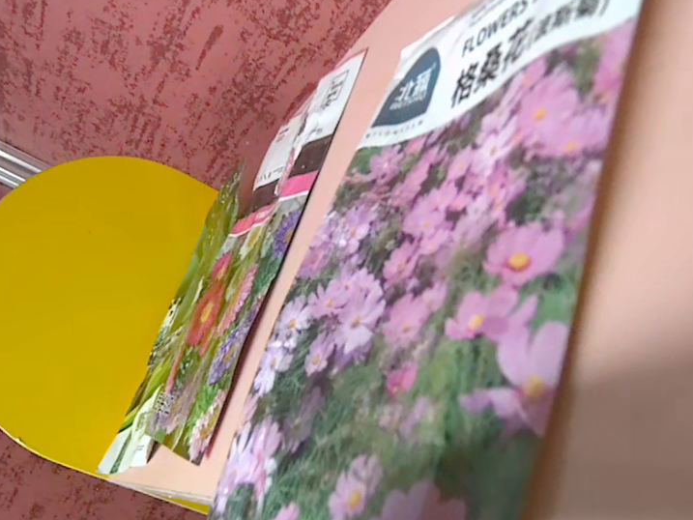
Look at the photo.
the point at (329, 67) distance from viewpoint: 0.54 meters.
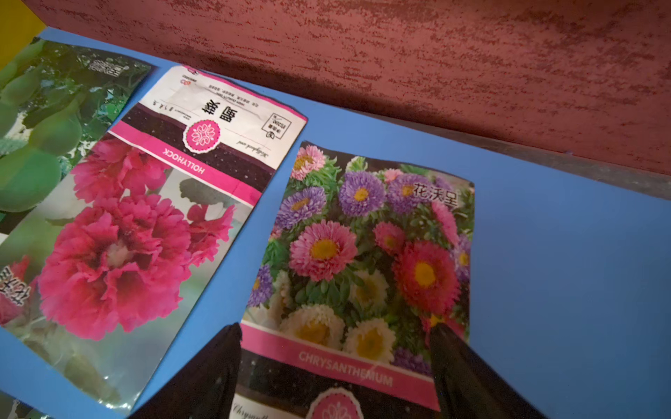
the point at (311, 263) distance from viewpoint: 0.13 meters.
